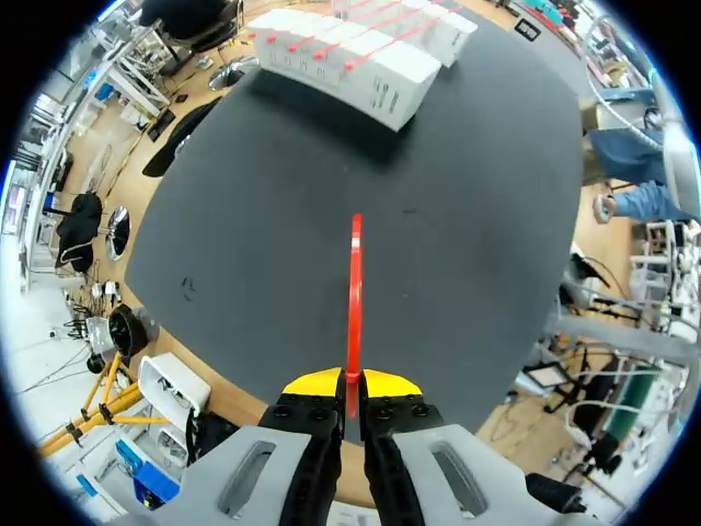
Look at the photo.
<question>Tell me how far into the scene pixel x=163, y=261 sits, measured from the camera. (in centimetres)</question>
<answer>approx. 26.0 cm</answer>
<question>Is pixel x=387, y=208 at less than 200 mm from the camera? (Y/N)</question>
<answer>N</answer>
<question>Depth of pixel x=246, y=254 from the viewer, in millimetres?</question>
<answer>approx. 272 mm</answer>
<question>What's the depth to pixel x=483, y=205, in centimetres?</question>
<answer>approx. 29.6 cm</answer>
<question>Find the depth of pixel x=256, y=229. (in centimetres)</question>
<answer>approx. 27.3 cm</answer>
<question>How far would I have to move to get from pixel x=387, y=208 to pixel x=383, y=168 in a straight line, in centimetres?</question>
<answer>approx. 5.7 cm</answer>
